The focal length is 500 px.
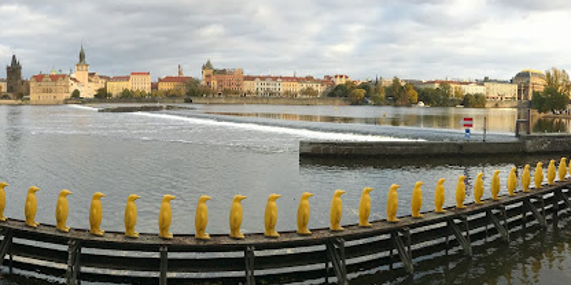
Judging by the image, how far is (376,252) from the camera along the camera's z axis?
11.8 meters

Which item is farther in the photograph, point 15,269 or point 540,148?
point 540,148

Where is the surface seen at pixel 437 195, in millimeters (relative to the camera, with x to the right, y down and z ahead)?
(3802, 1322, 12912)

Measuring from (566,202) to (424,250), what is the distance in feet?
27.9

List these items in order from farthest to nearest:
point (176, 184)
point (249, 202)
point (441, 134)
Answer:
point (441, 134) > point (176, 184) > point (249, 202)

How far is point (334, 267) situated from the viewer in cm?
1108

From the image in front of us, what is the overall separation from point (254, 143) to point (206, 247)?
33337 millimetres

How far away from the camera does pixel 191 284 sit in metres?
11.0

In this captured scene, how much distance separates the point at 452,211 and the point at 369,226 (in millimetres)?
3062

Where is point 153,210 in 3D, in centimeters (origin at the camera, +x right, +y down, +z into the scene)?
(-486, 249, 1843)

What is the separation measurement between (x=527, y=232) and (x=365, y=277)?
298 inches

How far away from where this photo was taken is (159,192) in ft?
71.7

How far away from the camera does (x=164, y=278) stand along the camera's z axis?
33.0 ft

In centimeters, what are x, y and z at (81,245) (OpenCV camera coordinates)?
(-420, 213, 1033)

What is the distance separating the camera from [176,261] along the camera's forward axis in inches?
407

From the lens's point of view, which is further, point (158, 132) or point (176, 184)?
point (158, 132)

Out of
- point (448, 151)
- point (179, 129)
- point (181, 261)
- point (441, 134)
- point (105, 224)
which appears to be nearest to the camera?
point (181, 261)

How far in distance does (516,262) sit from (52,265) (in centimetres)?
1173

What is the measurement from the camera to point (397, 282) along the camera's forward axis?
11.9 metres

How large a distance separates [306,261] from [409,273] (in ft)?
9.28

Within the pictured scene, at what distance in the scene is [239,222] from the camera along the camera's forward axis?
34.1ft

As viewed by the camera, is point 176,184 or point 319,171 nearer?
point 176,184

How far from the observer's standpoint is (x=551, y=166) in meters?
18.4
